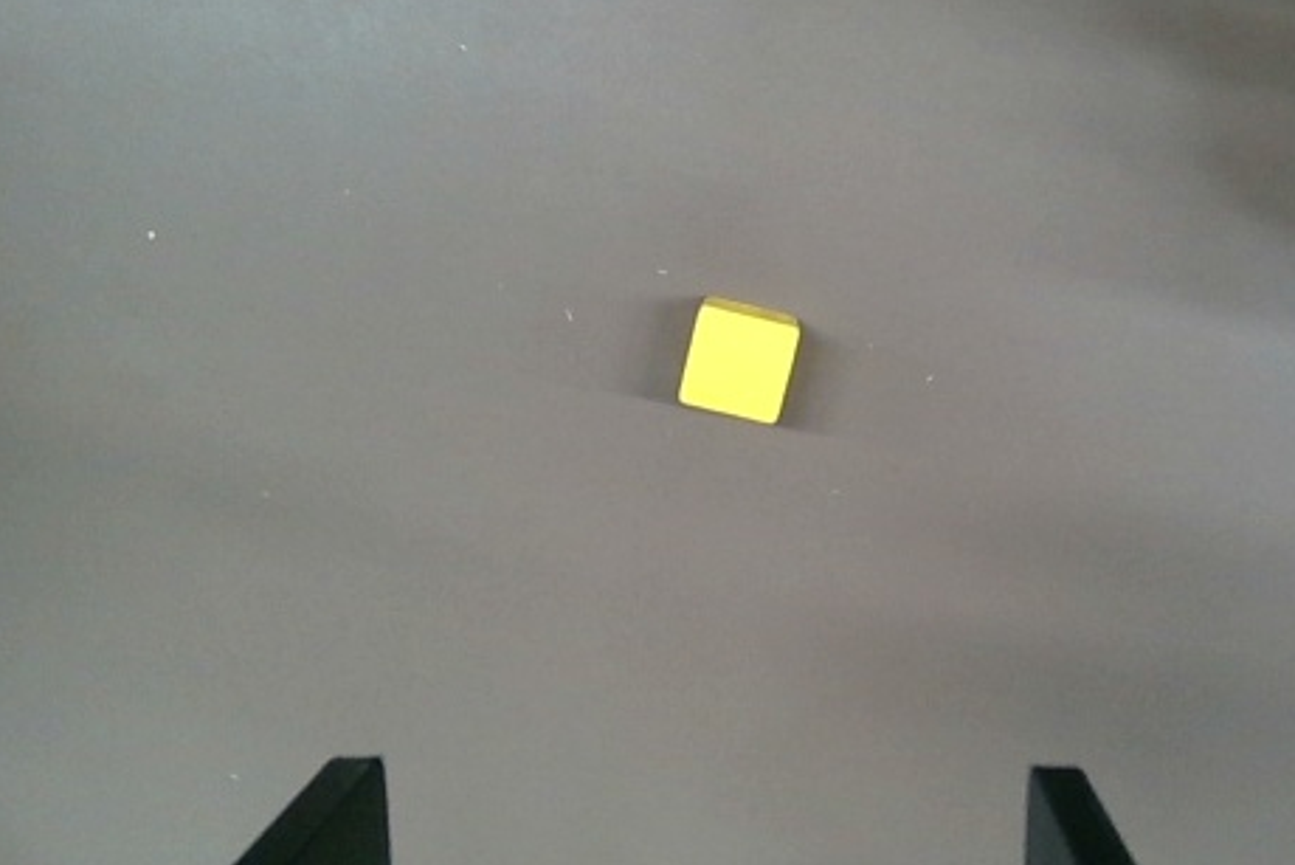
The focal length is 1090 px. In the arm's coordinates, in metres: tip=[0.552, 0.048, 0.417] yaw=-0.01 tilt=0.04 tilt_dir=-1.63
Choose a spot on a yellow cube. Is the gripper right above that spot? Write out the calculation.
Yellow cube: at (741, 347)
Where the gripper would land: (761, 401)
Error right in the picture ≈ -0.008 m
Error up in the picture ≈ 0.026 m
Picture right, in the arm's axes = (cos(yaw), sin(yaw)) = (cos(-0.01), sin(-0.01)) = (1.000, -0.010)
Picture up, in the arm's axes = (-sin(yaw), cos(yaw)) = (0.010, 1.000)
Move = error right × picture right + error up × picture up = -0.008 × (1.000, -0.010) + 0.026 × (0.010, 1.000) = (-0.008, 0.026) m
Goal = tip + move = (0.552, 0.048) + (-0.008, 0.026) = (0.544, 0.074) m
Distance to move = √((-0.008)² + 0.026²) = 0.027 m
Lined up (within 0.02 m)? 0.027 ≥ 0.02, so no
